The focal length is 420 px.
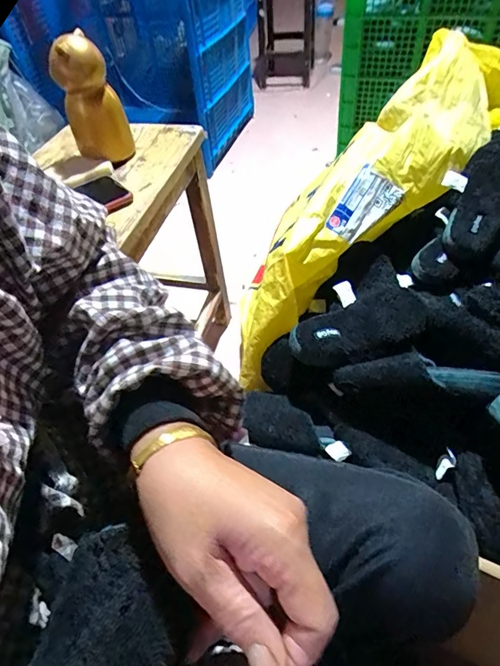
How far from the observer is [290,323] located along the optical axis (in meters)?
0.678

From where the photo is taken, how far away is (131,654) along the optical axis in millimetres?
195

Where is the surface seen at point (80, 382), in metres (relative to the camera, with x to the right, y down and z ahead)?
(-0.108, 0.031, 0.266)

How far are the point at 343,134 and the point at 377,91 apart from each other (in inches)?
6.83

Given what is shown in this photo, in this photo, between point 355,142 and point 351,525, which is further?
point 355,142

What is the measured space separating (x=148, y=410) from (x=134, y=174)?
47.4 cm

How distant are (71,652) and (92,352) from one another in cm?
15.8

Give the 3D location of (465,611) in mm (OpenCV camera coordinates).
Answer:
(137, 177, 265)

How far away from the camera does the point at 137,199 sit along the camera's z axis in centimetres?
55.3

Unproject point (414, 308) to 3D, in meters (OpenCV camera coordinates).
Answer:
(0.254, -0.038, 0.645)

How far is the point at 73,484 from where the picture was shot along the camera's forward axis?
0.967 feet

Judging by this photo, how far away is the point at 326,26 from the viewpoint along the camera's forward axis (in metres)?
2.194

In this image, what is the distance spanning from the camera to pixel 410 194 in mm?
735

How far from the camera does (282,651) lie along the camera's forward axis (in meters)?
0.183

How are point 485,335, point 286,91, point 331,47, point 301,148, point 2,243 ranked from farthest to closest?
1. point 331,47
2. point 286,91
3. point 301,148
4. point 485,335
5. point 2,243

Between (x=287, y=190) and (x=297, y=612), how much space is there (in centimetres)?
181.2

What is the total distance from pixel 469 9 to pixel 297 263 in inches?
30.82

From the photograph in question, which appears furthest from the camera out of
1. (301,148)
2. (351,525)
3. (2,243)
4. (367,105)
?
(301,148)

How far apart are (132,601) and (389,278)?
631mm

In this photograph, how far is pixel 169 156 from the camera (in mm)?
638

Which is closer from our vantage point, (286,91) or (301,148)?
(301,148)

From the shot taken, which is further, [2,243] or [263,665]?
[2,243]

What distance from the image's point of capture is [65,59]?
0.522 meters
